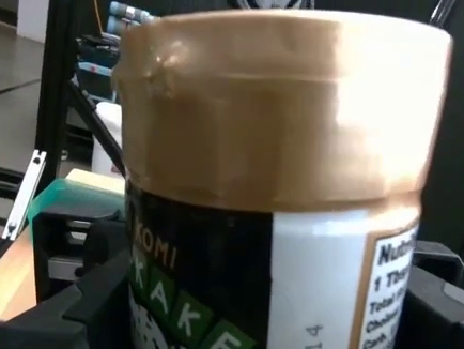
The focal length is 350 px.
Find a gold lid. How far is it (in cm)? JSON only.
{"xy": [281, 101], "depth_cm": 5.2}
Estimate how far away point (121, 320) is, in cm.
7.4
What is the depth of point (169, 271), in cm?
6.2
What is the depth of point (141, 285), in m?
0.068
